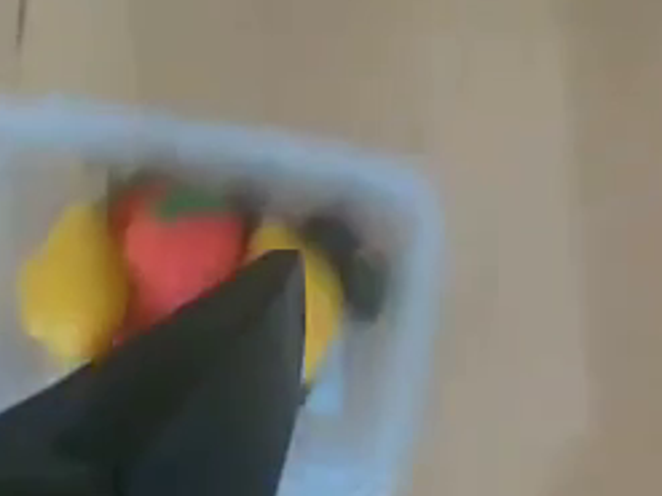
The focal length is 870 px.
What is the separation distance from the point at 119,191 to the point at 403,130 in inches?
4.82

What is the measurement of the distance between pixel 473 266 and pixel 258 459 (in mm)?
278

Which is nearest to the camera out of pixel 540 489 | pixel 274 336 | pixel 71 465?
pixel 71 465

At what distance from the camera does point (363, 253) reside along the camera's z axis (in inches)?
14.61

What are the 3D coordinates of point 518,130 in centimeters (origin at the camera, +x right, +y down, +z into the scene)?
(8.2, -5.1, 36.8)

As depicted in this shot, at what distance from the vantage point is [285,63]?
37.5 centimetres

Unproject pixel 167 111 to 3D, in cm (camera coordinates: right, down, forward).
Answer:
(-6.9, -5.9, 37.9)

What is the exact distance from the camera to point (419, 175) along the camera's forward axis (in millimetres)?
370

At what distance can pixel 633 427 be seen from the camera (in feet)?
1.187

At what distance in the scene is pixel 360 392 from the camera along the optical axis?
370 millimetres

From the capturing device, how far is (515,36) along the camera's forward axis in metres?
0.368

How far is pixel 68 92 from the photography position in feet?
1.254

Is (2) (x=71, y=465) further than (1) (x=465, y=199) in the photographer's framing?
No

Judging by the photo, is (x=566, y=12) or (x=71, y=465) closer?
(x=71, y=465)

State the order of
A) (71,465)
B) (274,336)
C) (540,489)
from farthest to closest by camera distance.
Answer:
1. (540,489)
2. (274,336)
3. (71,465)

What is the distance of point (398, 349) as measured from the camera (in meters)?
0.370

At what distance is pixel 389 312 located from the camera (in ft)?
1.216

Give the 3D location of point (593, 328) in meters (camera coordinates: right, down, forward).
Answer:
(0.112, 0.034, 0.364)

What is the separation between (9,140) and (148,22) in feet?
0.253

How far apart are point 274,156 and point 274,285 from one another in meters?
0.276

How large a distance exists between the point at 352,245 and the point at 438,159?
0.170 ft

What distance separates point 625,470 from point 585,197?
0.116m
